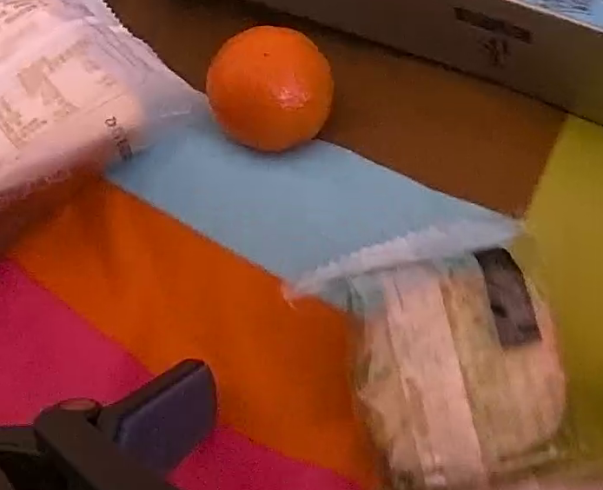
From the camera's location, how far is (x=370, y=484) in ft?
0.462

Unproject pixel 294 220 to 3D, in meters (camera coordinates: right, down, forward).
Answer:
(-0.002, -0.007, 0.174)

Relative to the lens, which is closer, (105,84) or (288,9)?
(105,84)

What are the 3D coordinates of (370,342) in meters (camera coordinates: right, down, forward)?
(0.015, 0.021, 0.139)

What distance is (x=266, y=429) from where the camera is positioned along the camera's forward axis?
15.3cm

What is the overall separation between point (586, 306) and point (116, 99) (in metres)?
0.141

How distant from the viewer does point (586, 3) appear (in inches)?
6.20

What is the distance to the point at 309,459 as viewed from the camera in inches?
5.84

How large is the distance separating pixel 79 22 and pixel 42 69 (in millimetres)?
22

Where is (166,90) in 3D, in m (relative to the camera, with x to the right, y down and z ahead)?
(-0.041, -0.045, 0.187)

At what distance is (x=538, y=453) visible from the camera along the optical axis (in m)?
0.130

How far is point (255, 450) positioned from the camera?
0.150 m

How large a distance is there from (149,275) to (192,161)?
0.119 ft

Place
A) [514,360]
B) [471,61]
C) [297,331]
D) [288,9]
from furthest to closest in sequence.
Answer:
[288,9], [471,61], [297,331], [514,360]

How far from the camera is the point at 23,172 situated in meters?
0.167

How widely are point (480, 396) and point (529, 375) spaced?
12 millimetres

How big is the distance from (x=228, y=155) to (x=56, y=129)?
0.169 feet

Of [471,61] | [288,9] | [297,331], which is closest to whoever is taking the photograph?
[297,331]

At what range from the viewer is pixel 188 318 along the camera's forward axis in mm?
168

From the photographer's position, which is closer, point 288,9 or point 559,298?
point 559,298

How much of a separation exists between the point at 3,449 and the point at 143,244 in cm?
10.1

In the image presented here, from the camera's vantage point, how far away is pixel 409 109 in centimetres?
18.8

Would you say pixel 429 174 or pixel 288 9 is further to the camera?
pixel 288 9
